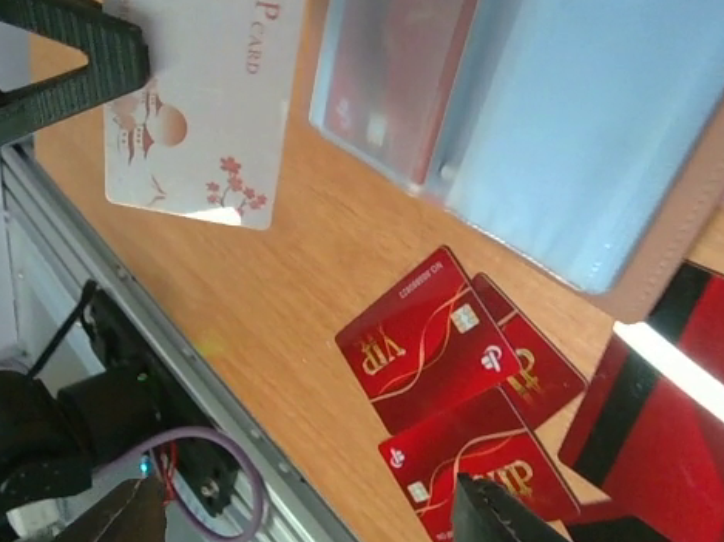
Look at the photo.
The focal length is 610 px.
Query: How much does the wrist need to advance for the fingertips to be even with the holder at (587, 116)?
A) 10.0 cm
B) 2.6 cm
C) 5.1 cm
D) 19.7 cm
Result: A
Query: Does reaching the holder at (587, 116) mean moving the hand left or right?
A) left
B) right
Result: B
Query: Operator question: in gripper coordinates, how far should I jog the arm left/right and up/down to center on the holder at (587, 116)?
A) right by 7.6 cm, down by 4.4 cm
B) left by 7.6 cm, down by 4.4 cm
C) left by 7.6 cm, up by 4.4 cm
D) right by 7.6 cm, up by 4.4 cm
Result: D
